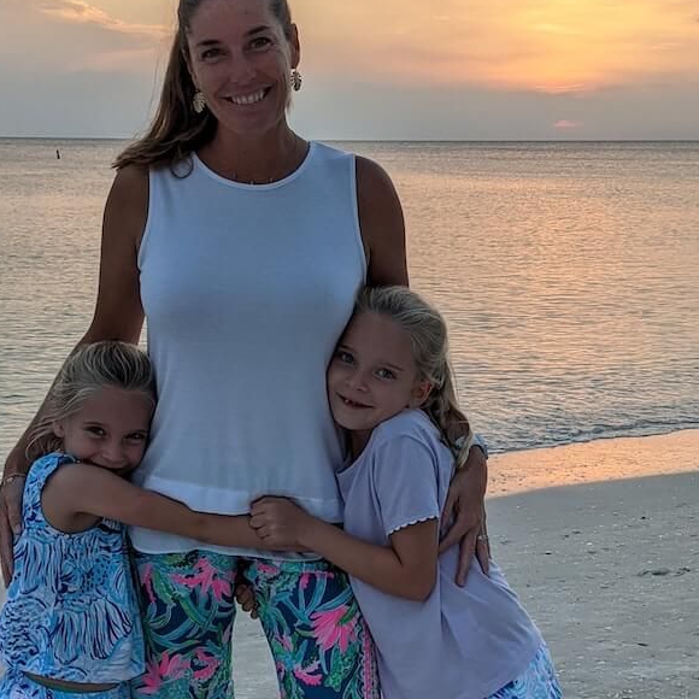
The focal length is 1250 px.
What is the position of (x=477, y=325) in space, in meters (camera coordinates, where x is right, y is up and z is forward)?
(1.69, 0.30, 16.59)

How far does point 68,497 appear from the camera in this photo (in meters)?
2.39

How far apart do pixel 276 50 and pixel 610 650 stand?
3.51 m

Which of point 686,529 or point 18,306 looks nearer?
point 686,529

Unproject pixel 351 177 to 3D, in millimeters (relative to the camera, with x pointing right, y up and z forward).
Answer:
(2, 336, 2487)

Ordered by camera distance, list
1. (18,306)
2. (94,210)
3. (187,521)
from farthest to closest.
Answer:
(94,210) > (18,306) > (187,521)

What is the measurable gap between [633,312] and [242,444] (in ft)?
52.4

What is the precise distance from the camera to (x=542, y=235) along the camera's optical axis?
33.5 metres

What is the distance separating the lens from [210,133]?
2.53 metres

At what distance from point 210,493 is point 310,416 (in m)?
0.24

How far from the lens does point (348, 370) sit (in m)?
2.38

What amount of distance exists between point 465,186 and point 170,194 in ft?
216

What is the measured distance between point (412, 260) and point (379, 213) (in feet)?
75.4

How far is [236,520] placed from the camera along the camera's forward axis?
2.35m

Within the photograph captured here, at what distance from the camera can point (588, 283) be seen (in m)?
21.5

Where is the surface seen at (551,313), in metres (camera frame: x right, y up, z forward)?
(2.82, 0.48, 17.65)

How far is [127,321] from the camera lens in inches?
103

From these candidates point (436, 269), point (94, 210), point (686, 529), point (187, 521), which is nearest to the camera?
point (187, 521)

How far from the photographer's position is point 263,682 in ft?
16.2

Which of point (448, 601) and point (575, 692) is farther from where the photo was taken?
point (575, 692)

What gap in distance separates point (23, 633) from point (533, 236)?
31196 millimetres

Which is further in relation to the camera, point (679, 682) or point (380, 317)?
point (679, 682)

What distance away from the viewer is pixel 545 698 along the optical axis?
258 centimetres
